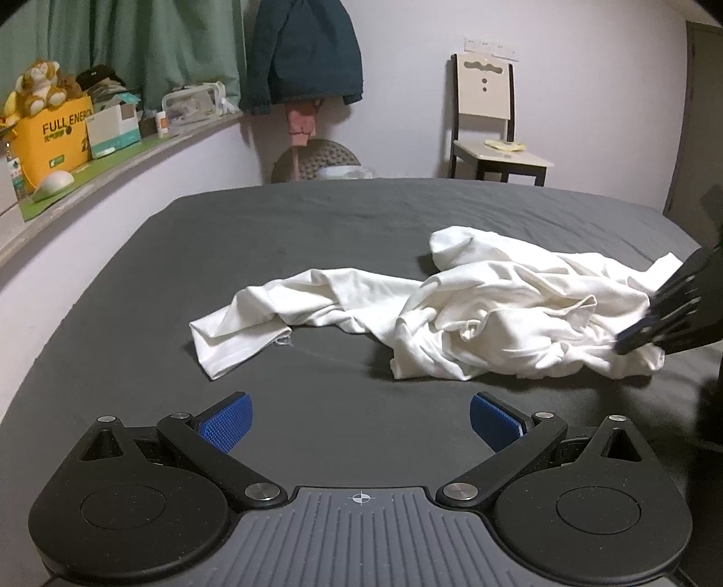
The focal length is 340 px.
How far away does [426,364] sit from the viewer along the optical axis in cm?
29.5

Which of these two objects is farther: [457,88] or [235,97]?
[457,88]

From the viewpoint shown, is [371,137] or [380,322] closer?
[380,322]

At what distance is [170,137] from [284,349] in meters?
0.729

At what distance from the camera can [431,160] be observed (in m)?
1.734

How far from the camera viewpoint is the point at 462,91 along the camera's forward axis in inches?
56.66

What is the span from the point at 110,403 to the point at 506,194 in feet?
2.674

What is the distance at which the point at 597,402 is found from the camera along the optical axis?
266mm

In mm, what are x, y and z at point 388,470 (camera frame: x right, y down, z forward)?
(22, 117, 234)

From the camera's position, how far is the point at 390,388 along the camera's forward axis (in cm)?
29.7

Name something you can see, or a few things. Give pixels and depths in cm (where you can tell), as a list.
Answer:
- crumpled white garment [488, 311]: 29.9 cm
- ledge [113, 158]
- dark coat [302, 54]: 105.3 cm
- dark grey bed [316, 225]: 56.4 cm
- chair [483, 100]: 146.1 cm

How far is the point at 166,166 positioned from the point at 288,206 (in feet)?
1.230

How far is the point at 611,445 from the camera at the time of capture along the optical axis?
0.247 ft

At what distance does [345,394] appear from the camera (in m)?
0.291

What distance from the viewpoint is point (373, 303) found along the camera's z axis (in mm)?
363

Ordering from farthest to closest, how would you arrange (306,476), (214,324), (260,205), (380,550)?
(260,205) > (214,324) > (306,476) > (380,550)

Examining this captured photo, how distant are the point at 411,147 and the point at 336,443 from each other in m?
1.788

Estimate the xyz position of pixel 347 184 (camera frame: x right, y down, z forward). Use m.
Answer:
(-0.025, -0.292, 0.728)
